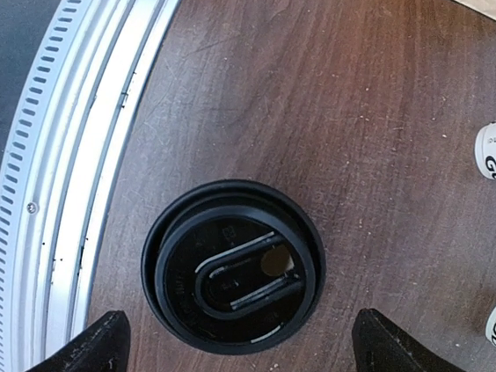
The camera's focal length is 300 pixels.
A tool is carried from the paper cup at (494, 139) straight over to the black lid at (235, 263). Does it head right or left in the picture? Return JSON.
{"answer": "left"}
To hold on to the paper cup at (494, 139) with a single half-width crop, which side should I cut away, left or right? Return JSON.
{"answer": "left"}
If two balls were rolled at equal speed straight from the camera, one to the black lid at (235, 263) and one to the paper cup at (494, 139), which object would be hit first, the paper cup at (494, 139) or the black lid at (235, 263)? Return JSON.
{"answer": "the black lid"}
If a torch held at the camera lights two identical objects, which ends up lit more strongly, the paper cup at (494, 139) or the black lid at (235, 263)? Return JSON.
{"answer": "the black lid"}
